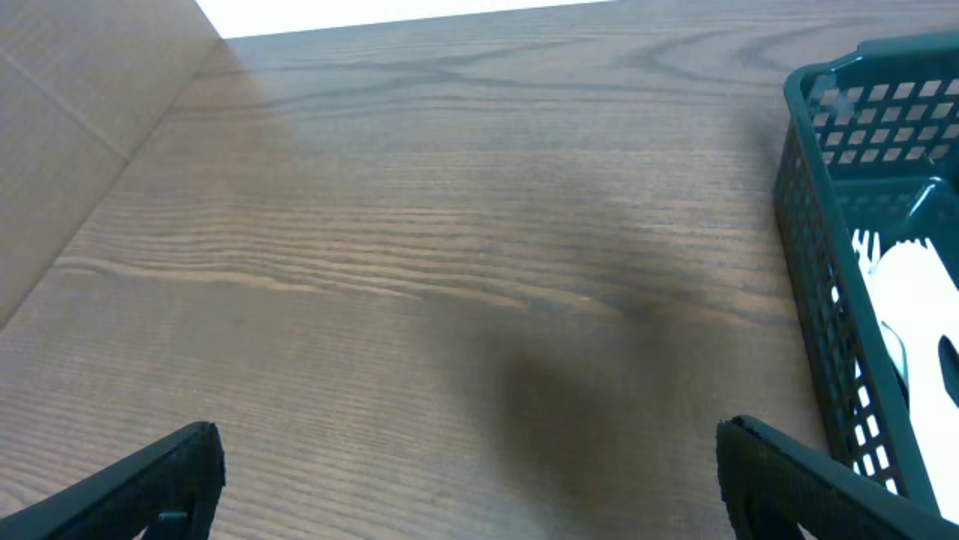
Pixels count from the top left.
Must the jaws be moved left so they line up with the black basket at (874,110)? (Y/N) N
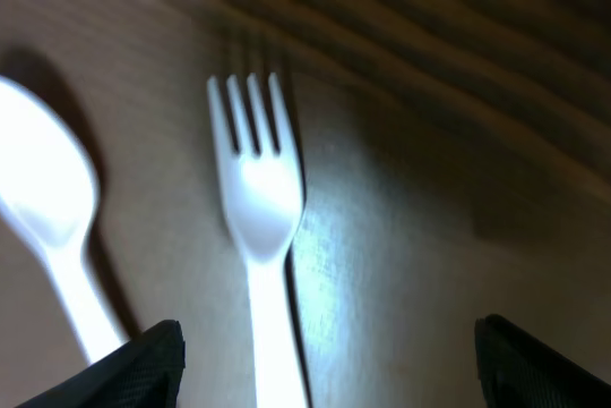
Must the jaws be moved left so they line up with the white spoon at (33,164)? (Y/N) Y
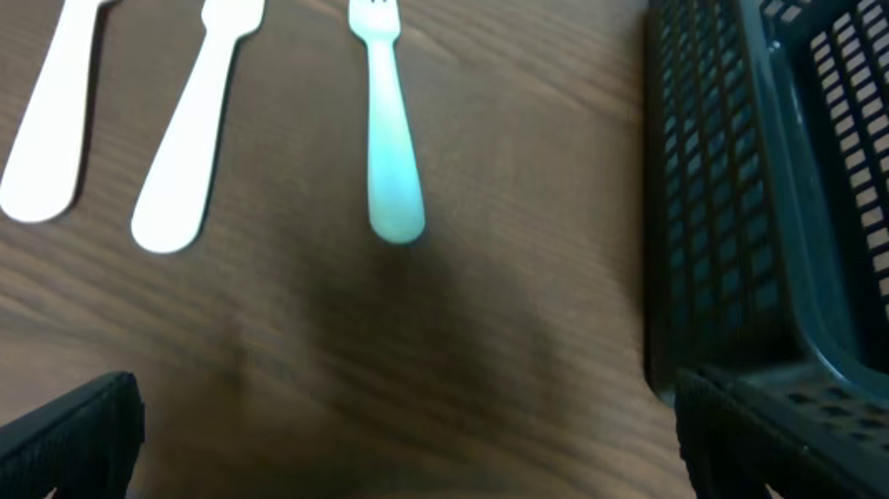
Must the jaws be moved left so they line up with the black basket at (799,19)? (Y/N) N
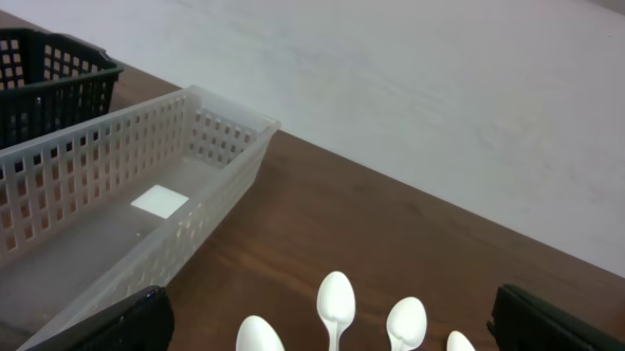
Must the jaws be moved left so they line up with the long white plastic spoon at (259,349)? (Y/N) Y
